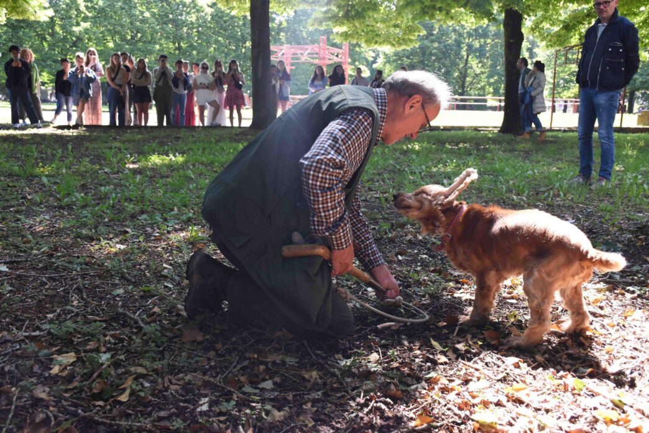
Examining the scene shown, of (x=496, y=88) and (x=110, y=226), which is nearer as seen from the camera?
(x=110, y=226)

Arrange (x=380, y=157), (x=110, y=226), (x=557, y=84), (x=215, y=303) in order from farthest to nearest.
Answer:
(x=557, y=84), (x=380, y=157), (x=110, y=226), (x=215, y=303)

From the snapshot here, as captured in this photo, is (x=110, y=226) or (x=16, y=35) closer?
(x=110, y=226)

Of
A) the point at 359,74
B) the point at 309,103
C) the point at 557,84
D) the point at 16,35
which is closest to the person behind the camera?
the point at 309,103

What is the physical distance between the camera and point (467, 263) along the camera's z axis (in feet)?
13.2

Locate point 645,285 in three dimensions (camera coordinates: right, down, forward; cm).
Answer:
(268, 57, 460)

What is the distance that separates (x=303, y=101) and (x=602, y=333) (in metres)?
2.62

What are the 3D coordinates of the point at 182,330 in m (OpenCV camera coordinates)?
(-0.95, 0.76, 3.68)

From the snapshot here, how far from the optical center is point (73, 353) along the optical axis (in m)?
3.28

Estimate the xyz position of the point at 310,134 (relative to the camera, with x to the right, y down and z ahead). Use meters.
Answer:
(-0.08, -0.48, 3.22)

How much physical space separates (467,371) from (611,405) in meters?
0.78

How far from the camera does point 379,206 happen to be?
276 inches

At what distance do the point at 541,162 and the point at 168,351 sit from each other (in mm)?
8902

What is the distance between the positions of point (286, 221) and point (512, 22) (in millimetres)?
16413

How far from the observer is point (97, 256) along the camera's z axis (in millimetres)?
4852

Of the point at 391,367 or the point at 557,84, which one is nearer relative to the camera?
the point at 391,367

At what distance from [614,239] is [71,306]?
5065mm

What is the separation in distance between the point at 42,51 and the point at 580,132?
47.1 metres

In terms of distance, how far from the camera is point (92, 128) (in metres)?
14.8

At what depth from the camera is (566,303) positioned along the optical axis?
377cm

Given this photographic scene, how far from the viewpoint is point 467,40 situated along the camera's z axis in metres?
60.6

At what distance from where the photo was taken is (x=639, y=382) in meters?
3.24

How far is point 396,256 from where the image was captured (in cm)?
540
